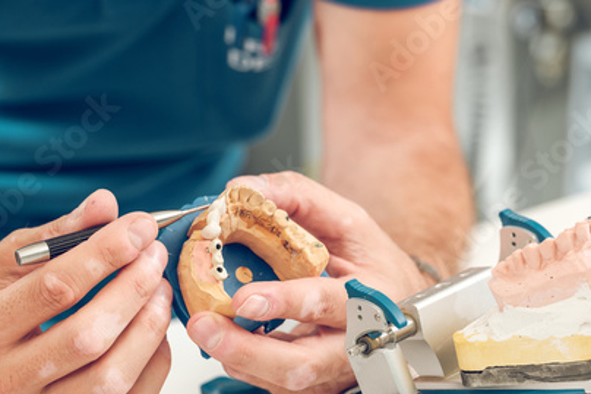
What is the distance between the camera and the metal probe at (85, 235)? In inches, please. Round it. 25 inches from the camera.
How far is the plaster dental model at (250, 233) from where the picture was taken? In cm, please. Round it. 65 centimetres, roughly.
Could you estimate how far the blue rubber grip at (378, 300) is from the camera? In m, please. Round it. It's roughly 0.59 metres from the lens.
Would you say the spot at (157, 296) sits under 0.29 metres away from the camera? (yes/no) No
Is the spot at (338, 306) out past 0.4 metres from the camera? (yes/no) Yes
